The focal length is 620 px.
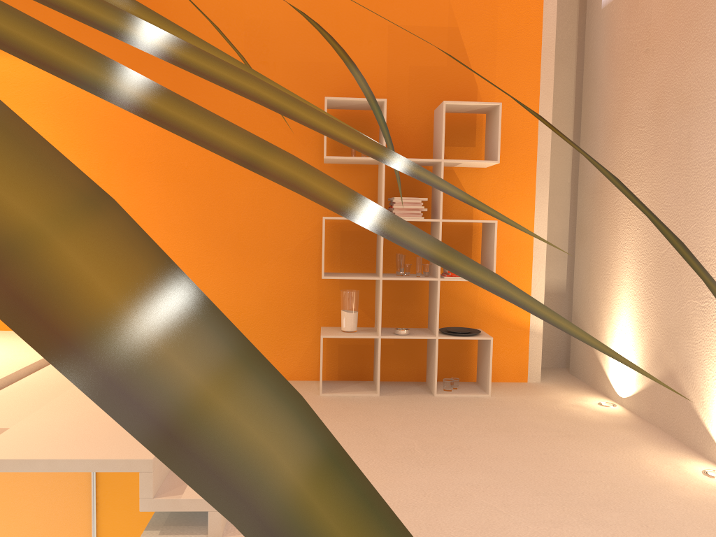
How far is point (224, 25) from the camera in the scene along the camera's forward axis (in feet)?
14.4

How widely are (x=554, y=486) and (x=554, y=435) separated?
2.35 ft

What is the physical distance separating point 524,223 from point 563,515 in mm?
2501

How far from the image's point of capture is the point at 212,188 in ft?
14.7

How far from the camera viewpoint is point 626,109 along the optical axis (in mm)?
4141

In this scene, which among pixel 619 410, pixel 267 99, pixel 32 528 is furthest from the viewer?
pixel 619 410

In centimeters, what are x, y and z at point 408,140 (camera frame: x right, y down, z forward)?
(37, -93, 452)

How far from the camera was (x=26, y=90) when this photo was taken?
435 cm

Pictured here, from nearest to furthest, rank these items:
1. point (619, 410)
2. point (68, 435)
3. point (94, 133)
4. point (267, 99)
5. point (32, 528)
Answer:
1. point (267, 99)
2. point (68, 435)
3. point (32, 528)
4. point (619, 410)
5. point (94, 133)

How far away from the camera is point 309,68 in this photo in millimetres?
4445

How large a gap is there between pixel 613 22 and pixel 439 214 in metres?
1.85

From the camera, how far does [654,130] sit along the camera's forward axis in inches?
149

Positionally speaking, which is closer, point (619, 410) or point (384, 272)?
point (619, 410)

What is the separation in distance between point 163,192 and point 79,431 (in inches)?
89.7

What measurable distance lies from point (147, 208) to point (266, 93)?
4.45 metres

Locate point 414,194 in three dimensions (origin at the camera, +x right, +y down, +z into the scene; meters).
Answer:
(0.42, -0.55, 4.55)

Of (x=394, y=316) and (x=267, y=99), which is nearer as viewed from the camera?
(x=267, y=99)

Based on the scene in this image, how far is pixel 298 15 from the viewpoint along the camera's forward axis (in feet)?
14.5

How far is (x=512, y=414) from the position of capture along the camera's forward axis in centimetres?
390

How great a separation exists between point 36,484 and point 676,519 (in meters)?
3.40

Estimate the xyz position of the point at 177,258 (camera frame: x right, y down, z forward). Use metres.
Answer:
(-1.30, -0.07, 4.49)

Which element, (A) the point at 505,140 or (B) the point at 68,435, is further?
(A) the point at 505,140

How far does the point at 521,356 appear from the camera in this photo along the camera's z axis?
4684 millimetres
